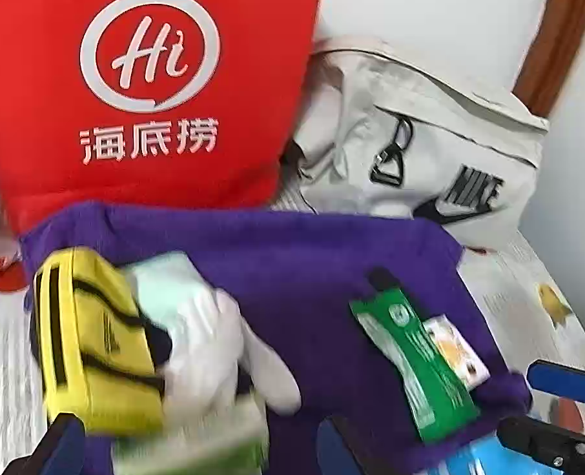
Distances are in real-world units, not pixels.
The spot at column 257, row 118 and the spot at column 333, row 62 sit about 9.3cm from each other.
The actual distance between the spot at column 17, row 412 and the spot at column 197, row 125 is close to 22.6cm.
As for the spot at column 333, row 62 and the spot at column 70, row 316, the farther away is the spot at column 333, row 62.
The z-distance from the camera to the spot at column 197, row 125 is 26.7cm.
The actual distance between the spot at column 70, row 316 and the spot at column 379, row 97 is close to 28.9cm.
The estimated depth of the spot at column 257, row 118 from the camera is 28.6cm.
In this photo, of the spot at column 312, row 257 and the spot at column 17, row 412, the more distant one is the spot at column 312, row 257.
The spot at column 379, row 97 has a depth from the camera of 32.3cm.
